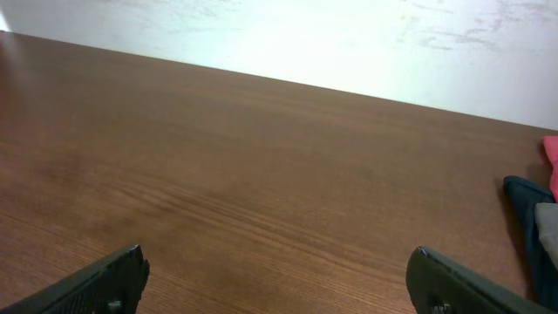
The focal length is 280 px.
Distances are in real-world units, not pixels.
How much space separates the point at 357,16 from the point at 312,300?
48.8 centimetres

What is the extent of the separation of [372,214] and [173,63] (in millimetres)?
588

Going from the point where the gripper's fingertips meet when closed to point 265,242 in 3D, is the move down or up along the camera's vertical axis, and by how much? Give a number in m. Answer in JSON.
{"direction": "down", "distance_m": 0.053}

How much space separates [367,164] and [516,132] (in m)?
0.325

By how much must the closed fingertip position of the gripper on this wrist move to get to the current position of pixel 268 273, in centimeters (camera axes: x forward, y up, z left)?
(16.8, -7.5, 0.8)

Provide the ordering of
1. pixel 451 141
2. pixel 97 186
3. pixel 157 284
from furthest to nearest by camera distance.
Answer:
pixel 451 141, pixel 97 186, pixel 157 284

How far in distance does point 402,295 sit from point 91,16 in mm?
873

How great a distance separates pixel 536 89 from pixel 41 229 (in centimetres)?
75.7

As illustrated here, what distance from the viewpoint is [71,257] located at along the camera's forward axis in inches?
10.40

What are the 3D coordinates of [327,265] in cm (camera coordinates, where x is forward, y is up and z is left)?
(27.3, -10.6, -4.9)

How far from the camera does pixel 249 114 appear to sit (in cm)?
50.4

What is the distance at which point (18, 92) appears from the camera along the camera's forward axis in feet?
1.717

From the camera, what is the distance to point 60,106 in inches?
19.41

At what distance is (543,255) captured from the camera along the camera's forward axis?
27.8 centimetres

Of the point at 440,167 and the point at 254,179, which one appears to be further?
the point at 440,167

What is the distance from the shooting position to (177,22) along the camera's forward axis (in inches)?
25.21

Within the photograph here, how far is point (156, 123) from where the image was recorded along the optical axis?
465 mm

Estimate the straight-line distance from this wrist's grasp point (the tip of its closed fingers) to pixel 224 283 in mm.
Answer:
183

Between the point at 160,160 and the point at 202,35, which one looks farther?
the point at 202,35

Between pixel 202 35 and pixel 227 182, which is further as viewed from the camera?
pixel 202 35

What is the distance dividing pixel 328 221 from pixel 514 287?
0.182m

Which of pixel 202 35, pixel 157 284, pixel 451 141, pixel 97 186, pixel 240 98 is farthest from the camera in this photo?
pixel 202 35

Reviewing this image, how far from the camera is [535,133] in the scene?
1.667ft

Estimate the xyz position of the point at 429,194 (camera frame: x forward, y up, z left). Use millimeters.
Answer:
(362, -50, -197)

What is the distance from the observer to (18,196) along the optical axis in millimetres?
321

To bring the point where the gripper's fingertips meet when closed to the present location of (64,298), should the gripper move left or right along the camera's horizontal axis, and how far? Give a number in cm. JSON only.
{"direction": "left", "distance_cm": 4.5}

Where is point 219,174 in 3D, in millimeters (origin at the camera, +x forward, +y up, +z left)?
(372, -24, 75)
